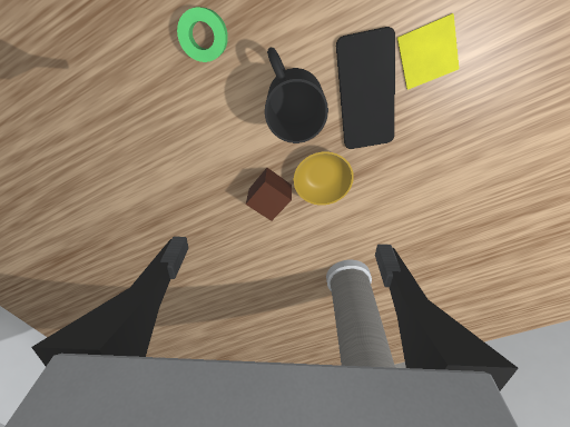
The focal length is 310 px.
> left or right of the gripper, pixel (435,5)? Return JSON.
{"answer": "right"}
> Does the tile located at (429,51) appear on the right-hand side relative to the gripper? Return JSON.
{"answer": true}
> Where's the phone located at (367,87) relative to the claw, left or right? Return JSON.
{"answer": "right"}
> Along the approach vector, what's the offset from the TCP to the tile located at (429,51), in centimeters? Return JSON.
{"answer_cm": 35.5}
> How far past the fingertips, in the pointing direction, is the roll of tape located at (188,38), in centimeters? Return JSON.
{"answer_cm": 33.2}
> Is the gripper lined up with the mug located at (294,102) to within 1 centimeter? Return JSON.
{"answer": false}
